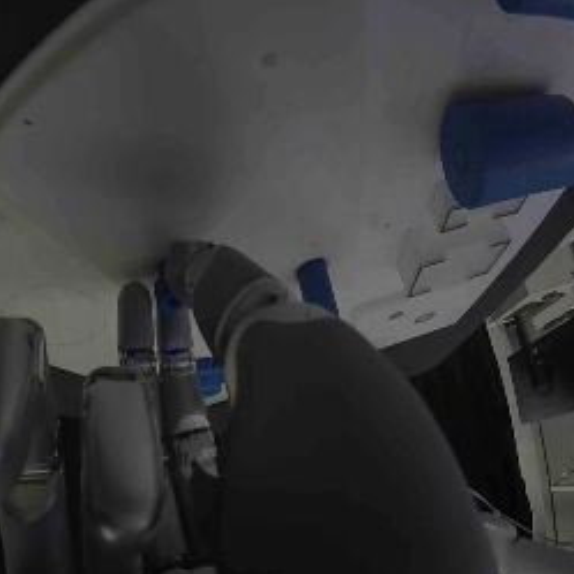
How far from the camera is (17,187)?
68 mm

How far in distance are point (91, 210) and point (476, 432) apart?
5.079ft

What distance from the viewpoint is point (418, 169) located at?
142 mm

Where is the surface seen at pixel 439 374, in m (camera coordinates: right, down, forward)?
(0.702, 0.287, 1.313)

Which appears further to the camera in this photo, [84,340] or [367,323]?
[367,323]

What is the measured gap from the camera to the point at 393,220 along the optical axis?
0.17 metres

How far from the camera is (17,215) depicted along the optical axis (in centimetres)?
8.7

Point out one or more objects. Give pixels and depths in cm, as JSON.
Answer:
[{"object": "board", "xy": [157, 132], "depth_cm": 7.8}]

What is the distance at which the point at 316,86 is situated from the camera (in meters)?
0.08

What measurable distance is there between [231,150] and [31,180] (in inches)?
2.34

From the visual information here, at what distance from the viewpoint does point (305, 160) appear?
104 mm

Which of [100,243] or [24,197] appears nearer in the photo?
[24,197]

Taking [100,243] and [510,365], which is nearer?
[100,243]

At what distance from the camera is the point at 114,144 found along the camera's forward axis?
2.94 inches

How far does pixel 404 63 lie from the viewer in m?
0.10

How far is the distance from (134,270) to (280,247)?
0.207 feet

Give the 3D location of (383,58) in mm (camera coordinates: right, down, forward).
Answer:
(32, -61, 94)

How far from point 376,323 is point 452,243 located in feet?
0.40
